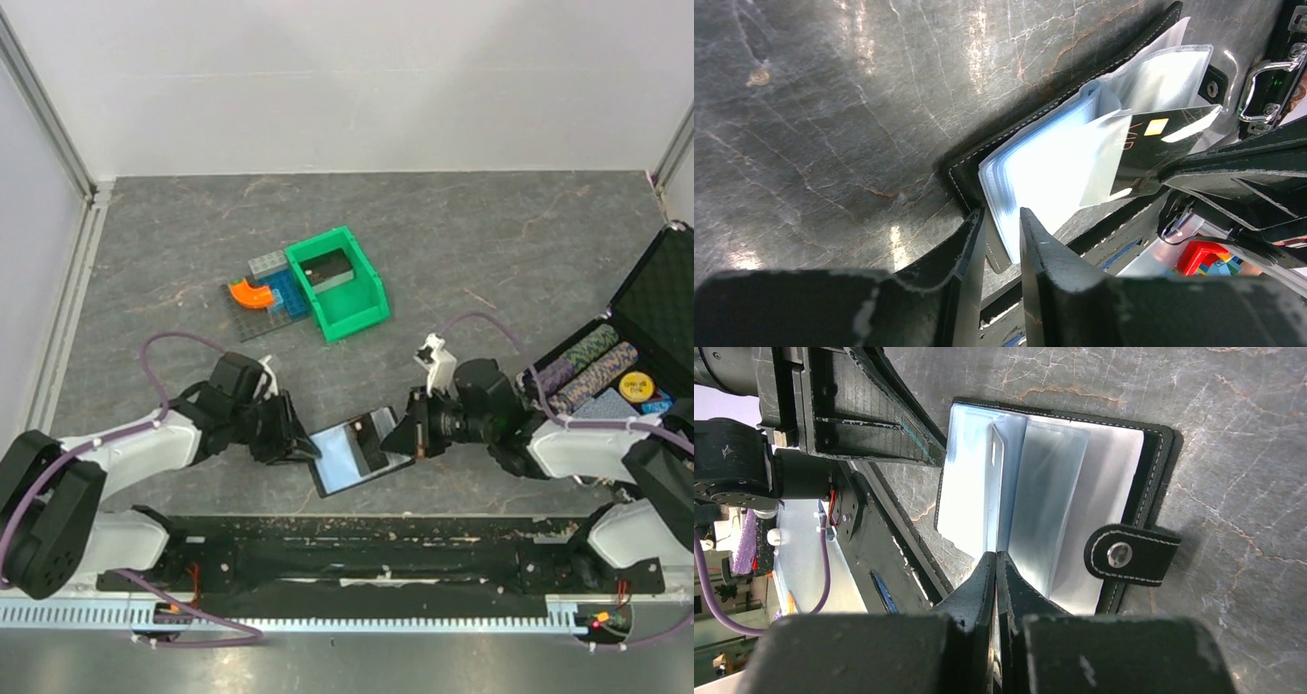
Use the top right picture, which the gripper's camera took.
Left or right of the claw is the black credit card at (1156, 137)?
right
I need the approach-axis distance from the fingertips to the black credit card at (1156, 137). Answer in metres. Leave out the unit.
0.034
